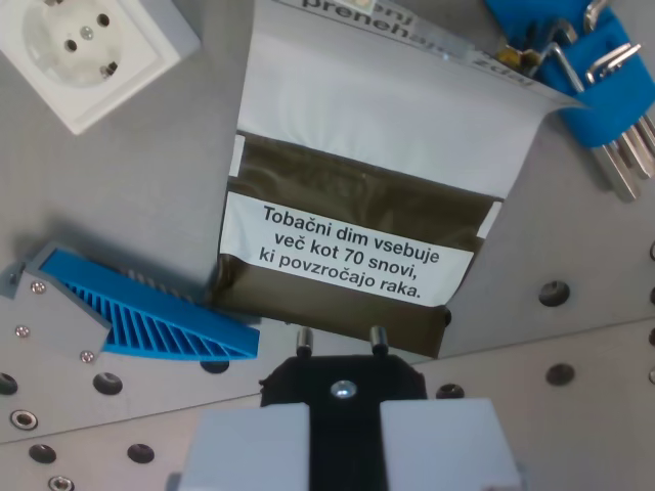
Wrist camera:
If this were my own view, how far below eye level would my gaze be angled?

64°

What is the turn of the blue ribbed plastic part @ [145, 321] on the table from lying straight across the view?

27°

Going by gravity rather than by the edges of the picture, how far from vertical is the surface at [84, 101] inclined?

89°

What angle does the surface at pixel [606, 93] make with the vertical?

79°

